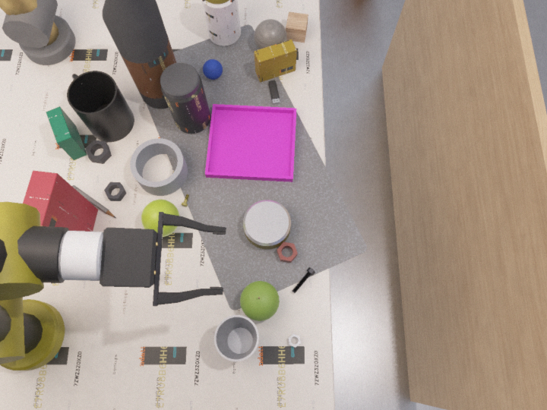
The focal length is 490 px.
depth of the can at 267,224

0.868 m

Say whether the box at 66,133 is located less than 0.6 m from the camera that shot this. Yes or no?

no

Depth of the cup at 236,338 from the viewer?

0.840 m

Determine whether point 143,28 is positioned farther from the camera than point 380,86. Yes or no?

no

please estimate depth for point 457,135

1.216 m

Give me the range from the camera to the nut at 112,187.

0.922 m

distance camera point 263,51

0.940 m

